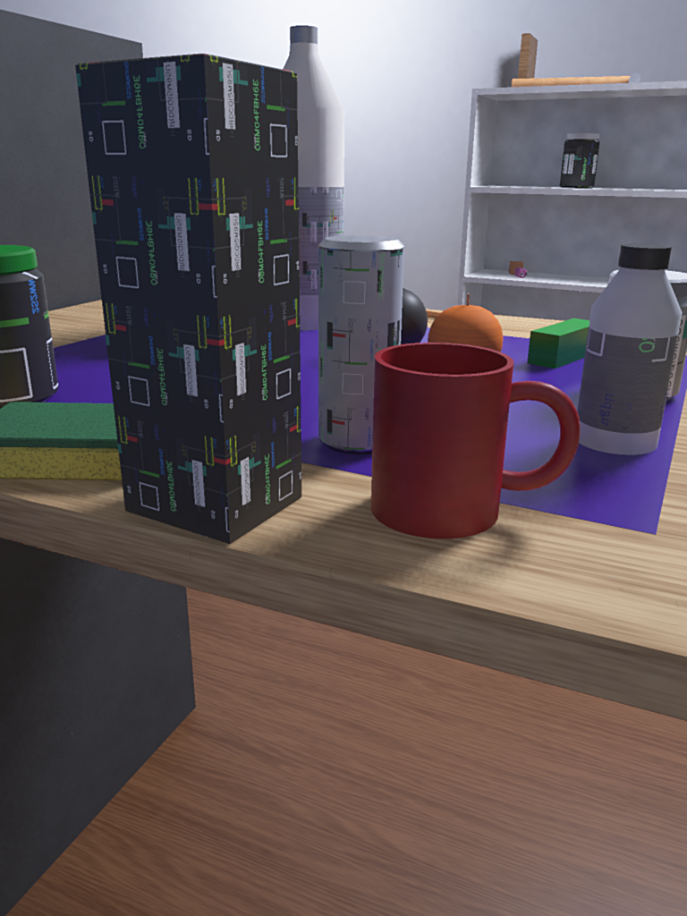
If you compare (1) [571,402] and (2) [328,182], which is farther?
(2) [328,182]

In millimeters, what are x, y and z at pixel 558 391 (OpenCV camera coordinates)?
(108, -33, 362)

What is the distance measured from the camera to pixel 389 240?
17.28 inches

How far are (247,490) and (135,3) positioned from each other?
311.2cm

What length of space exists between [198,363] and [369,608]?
0.450 ft

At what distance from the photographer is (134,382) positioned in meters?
0.357

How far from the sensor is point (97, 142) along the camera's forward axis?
1.052 ft

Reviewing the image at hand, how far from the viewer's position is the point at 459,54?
3.246 metres

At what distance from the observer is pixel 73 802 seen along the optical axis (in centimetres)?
115.0

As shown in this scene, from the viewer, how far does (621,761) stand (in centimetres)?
133.4

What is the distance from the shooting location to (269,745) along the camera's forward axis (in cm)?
136.1

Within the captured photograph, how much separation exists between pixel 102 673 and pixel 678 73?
3910 millimetres

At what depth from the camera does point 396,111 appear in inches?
127.99

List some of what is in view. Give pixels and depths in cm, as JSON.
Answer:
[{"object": "box", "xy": [199, 283], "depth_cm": 31.7}, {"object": "sponge", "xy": [58, 441], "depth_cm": 42.1}]

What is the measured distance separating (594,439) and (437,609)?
0.225 metres

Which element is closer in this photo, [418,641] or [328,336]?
[418,641]

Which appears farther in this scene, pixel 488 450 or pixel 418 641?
pixel 488 450

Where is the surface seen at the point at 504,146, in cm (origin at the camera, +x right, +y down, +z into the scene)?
(46.0, -88.9, 206.5)
